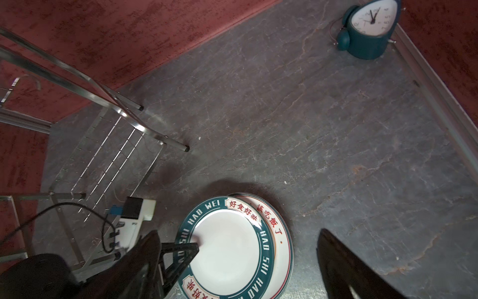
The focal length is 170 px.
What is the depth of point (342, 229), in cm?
29.1
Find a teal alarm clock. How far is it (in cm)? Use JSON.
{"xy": [369, 21], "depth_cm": 30.6}
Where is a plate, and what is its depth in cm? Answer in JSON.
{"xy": [229, 269], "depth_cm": 30.7}
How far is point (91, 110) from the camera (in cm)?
62.7
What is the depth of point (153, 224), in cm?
41.7
